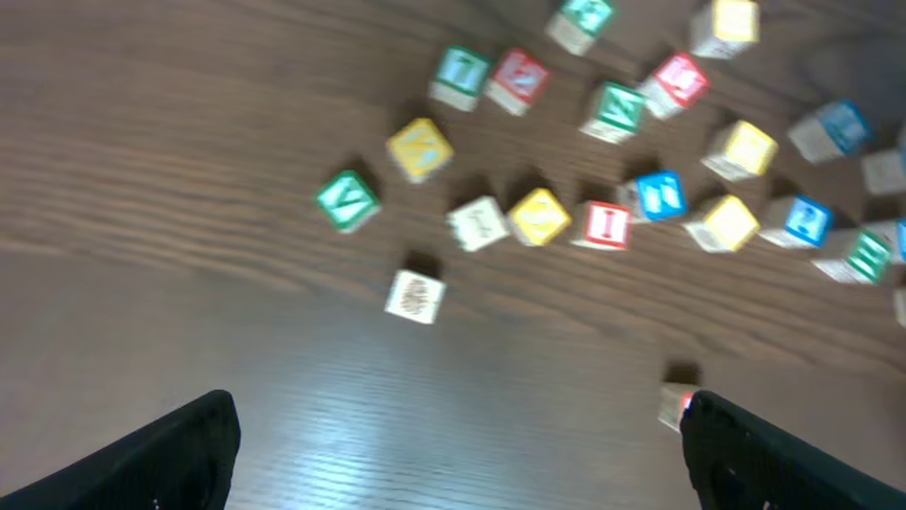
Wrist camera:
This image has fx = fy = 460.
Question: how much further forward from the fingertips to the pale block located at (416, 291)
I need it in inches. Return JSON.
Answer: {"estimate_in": 7.7}

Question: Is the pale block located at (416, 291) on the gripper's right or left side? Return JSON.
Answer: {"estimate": "left"}

